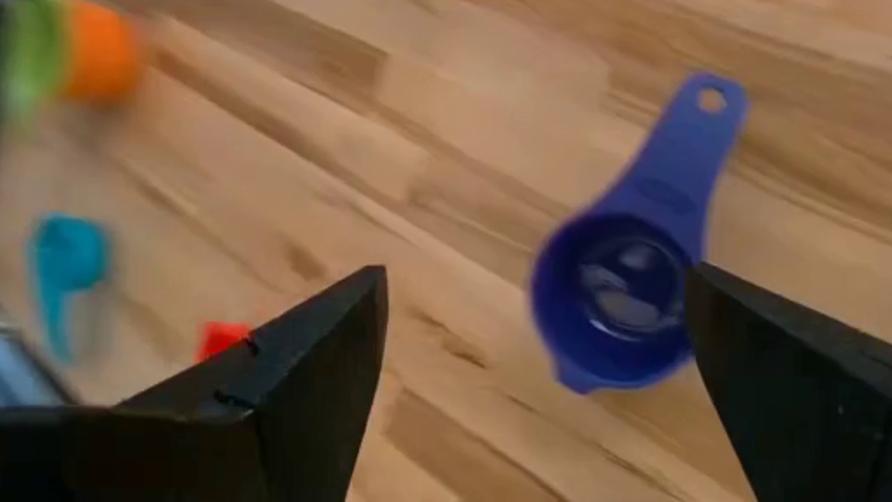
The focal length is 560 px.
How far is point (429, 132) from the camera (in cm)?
33.3
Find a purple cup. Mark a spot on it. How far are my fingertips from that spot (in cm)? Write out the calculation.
Where the fingertips would meet: at (541, 286), depth ≈ 10.9 cm
Purple cup: at (625, 280), depth ≈ 25.5 cm
Forward = object depth - fingertip depth = 25.5 - 10.9 = 14.6 cm
Right of the fingertips ≈ 5.2 cm
Down from the fingertips ≈ 2.2 cm
Total distance = sqrt(forward^2 + right^2 + down^2) = sqrt(14.6^2 + 5.2^2 + 2.2^2) = 15.7 cm
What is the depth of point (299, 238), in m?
0.382
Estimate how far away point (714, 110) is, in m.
0.232
